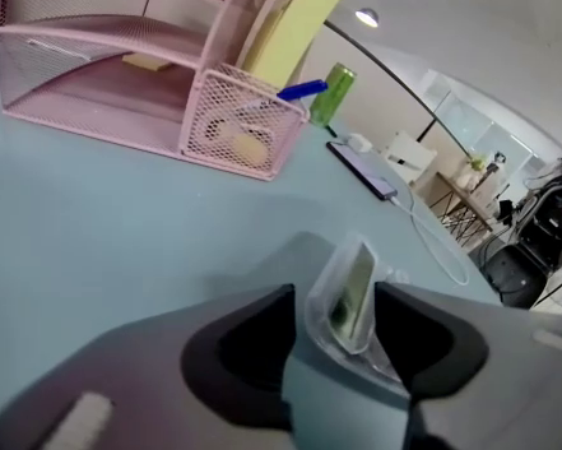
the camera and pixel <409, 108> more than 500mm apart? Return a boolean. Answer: True
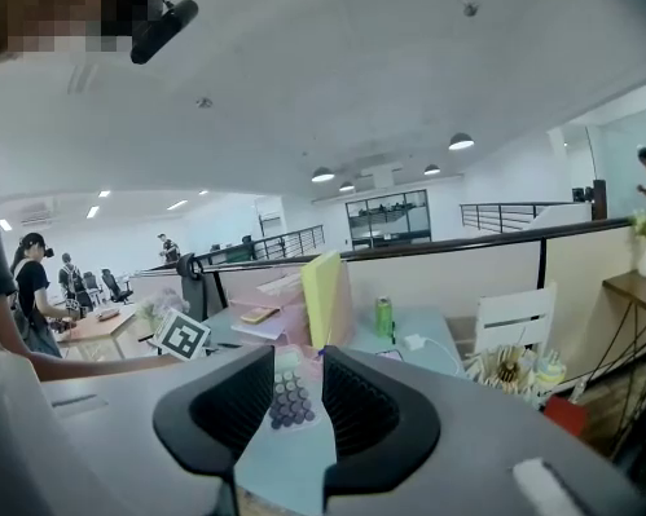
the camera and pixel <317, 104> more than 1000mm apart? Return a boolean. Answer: True
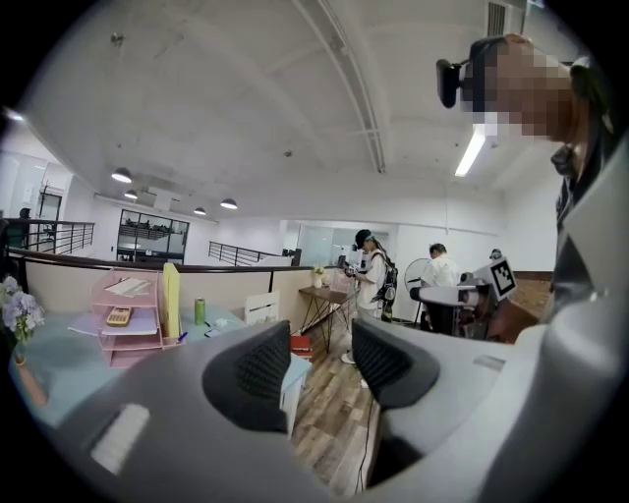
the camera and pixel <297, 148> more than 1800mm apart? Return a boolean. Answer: True
